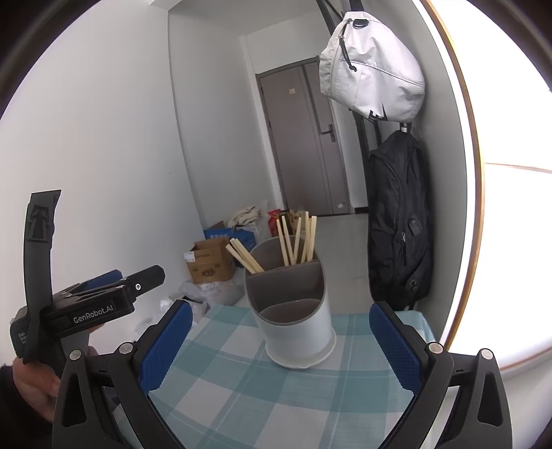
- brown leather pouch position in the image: not in the image
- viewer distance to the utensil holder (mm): 246
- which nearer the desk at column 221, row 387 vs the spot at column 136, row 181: desk at column 221, row 387
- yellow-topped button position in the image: not found
